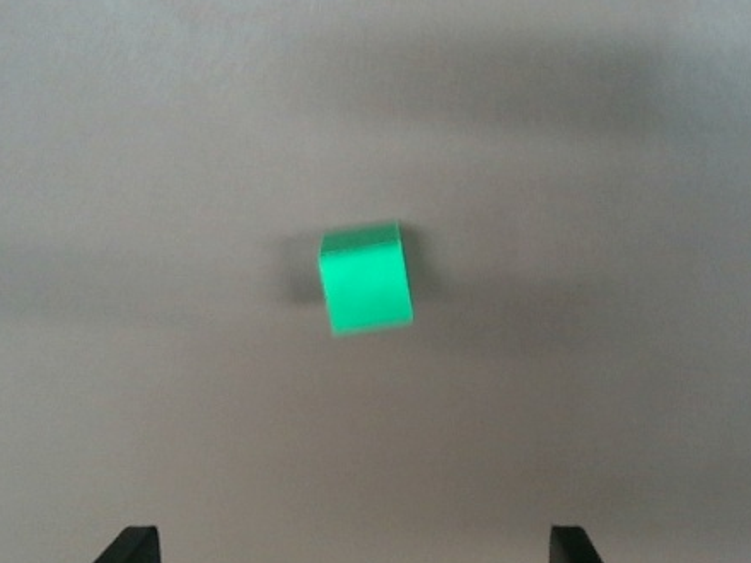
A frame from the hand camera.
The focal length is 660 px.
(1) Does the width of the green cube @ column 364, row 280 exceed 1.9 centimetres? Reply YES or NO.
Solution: YES.
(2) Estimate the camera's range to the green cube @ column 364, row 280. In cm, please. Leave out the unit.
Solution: 27
